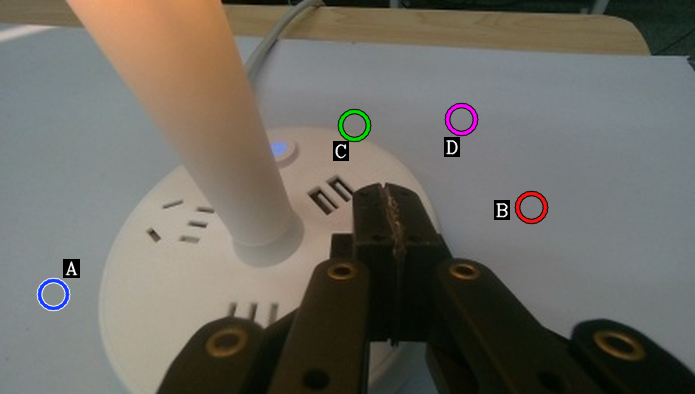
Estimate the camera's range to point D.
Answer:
19.6 centimeters
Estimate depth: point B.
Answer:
15.6 centimeters
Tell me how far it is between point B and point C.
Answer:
9.9 centimeters
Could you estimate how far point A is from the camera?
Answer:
15.1 centimeters
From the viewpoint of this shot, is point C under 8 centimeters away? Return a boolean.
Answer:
False
